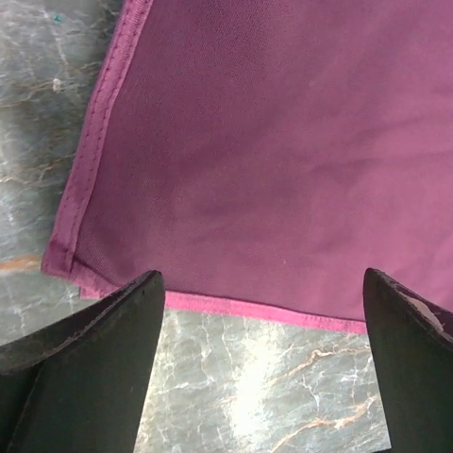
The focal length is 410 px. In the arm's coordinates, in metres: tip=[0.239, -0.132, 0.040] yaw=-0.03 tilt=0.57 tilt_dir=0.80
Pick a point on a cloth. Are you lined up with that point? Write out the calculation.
Cloth: at (414, 139)
Where the gripper would land: (231, 238)
Error right in the picture ≈ 0.093 m
Error up in the picture ≈ 0.034 m
Picture right, in the arm's axes = (cos(yaw), sin(yaw)) = (cos(-0.03), sin(-0.03)) = (1.000, -0.030)
Picture up, in the arm's axes = (-sin(yaw), cos(yaw)) = (0.030, 1.000)
Move = error right × picture right + error up × picture up = 0.093 × (1.000, -0.030) + 0.034 × (0.030, 1.000) = (0.094, 0.031) m
Target = tip + move = (0.239, -0.132) + (0.094, 0.031) = (0.333, -0.101) m
Distance to move = √(0.094² + 0.031²) = 0.099 m
Lined up (within 0.02 m)? 0.099 ≥ 0.02, so no
